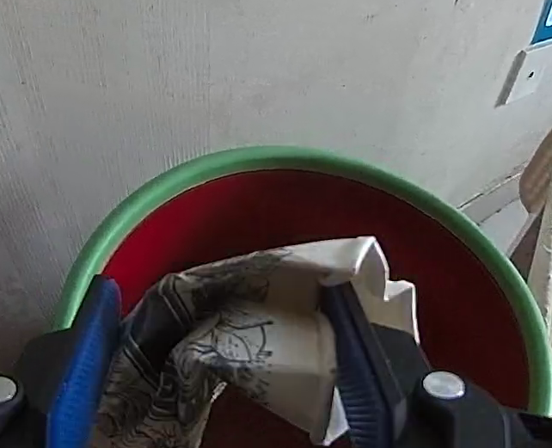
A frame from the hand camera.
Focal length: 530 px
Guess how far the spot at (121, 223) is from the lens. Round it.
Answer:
26 centimeters, roughly.
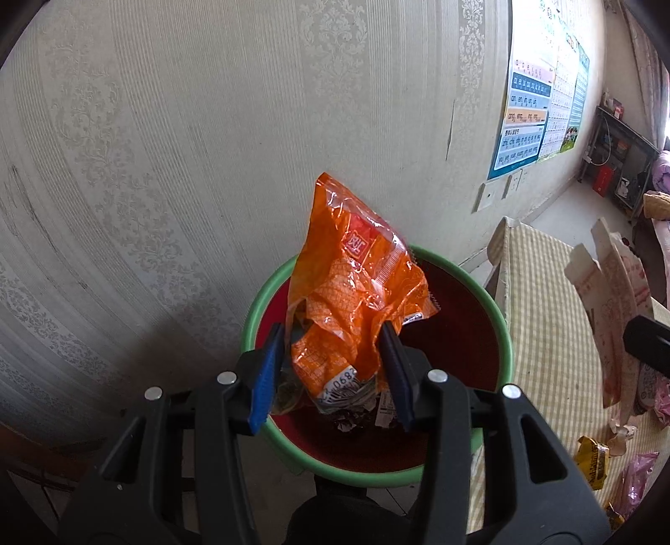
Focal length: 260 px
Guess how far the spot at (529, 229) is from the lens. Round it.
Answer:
32 centimeters, roughly.
